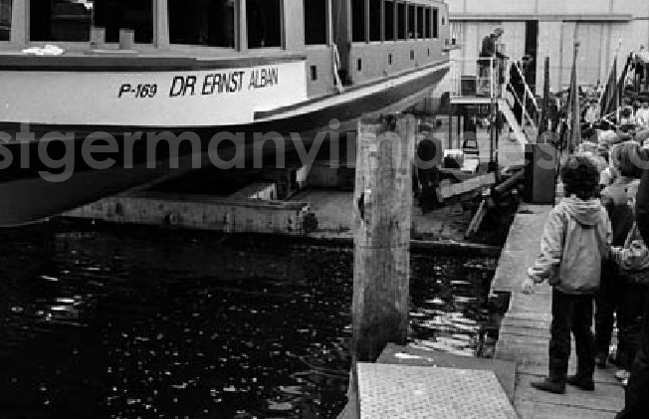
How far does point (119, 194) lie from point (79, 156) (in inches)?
101

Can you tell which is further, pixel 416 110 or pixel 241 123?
pixel 416 110

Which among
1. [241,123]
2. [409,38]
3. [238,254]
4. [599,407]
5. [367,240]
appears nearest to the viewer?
[599,407]

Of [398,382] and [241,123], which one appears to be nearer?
[398,382]

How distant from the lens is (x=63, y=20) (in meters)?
9.02

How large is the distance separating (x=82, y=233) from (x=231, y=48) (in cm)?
392

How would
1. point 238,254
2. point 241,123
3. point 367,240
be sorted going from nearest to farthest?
point 367,240 < point 241,123 < point 238,254

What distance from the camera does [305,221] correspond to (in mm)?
11140

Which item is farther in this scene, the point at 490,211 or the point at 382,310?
the point at 490,211

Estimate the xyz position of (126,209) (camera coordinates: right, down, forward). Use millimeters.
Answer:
(-2680, 1, 11641)

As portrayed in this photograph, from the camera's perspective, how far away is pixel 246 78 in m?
9.14

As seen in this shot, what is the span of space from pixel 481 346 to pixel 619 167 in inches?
71.5

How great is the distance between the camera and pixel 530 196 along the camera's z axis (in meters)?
11.7

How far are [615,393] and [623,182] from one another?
1.31m

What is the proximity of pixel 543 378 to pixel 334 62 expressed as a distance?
7500mm

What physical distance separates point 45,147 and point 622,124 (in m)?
6.91

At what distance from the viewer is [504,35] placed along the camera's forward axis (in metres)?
35.0

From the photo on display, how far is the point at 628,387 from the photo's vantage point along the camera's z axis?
4172mm

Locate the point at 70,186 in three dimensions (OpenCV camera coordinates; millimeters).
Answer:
(-2780, -248, 9336)

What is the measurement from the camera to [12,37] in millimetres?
8136

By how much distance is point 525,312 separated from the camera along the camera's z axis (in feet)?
22.2

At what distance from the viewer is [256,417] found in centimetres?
622

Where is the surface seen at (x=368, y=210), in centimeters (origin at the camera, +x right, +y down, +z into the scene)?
(30, 1, 589)
